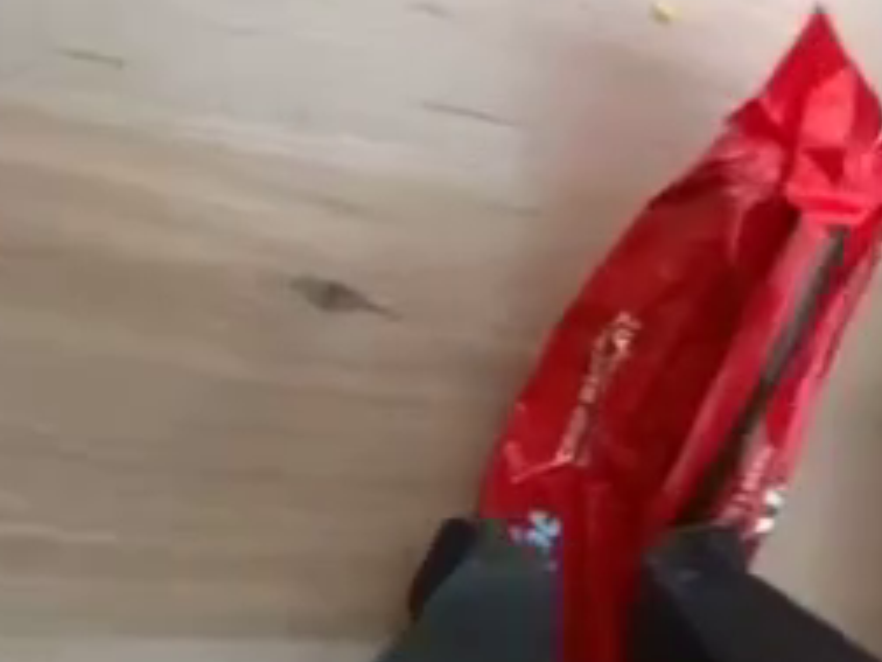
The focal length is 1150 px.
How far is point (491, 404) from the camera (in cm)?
11.4
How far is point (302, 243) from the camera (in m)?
0.103
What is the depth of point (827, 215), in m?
0.114
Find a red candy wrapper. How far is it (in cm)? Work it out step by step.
Position in the image: (659, 415)
Edges: (521, 399), (772, 523)
Apparent span = √((772 - 521)² + (523 - 399)²) = 280 px
True span ≈ 2.9 cm
Distance = focal length · true span / apparent span = 1150 · 2.9 / 280 = 11.9 cm
